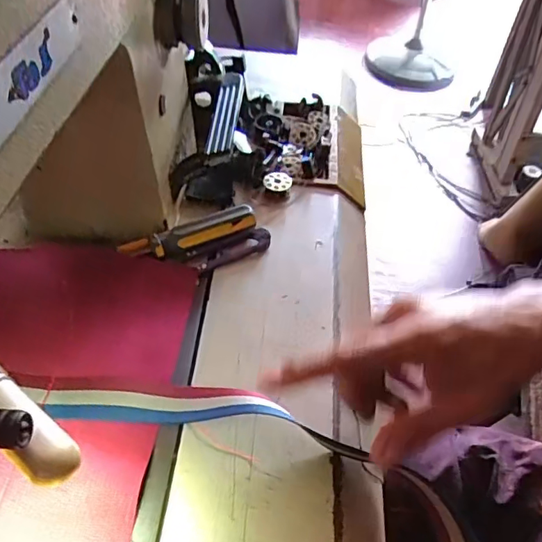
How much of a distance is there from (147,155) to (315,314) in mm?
160

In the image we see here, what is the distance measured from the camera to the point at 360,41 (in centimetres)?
253.0

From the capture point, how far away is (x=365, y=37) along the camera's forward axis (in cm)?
257.0

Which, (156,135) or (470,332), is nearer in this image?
(470,332)

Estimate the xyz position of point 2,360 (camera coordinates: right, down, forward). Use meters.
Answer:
(-0.170, 0.059, 0.329)

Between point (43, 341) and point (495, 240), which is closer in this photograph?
point (43, 341)

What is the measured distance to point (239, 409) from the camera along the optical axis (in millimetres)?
279

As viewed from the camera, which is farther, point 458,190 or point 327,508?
point 458,190

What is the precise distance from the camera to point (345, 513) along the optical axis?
0.263m

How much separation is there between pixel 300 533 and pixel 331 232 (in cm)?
25.2

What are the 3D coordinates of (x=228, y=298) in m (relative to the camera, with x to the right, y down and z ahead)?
(-0.030, 0.022, 0.374)

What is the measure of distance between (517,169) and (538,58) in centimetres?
33.6

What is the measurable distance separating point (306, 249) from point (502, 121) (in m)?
1.831

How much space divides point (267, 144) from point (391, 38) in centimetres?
241.1

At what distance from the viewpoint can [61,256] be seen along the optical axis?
15.43 inches

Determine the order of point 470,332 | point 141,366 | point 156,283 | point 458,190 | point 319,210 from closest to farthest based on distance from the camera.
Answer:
1. point 470,332
2. point 141,366
3. point 156,283
4. point 319,210
5. point 458,190

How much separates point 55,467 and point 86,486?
0.364 ft

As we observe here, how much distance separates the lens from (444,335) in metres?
0.254

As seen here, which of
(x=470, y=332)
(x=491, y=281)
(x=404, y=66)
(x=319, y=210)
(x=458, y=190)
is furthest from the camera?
(x=404, y=66)

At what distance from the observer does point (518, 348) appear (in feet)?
0.850

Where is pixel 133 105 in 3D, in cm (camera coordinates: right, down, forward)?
(-8.4, -10.0, 34.4)

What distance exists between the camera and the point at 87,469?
272 millimetres

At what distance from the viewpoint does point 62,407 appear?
300 mm
